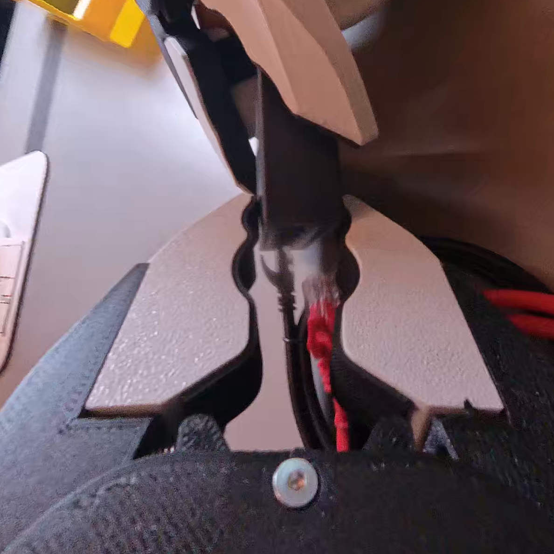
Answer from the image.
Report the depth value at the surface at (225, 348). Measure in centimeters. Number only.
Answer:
8
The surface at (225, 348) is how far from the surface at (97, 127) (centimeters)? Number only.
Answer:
34
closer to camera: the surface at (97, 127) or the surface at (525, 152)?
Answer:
surface at (525, 152)
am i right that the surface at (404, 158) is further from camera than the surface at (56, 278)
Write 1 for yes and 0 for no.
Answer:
0
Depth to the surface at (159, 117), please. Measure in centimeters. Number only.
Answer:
29
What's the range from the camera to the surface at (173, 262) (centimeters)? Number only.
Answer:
10
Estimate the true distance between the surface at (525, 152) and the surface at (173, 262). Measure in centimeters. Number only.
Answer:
14
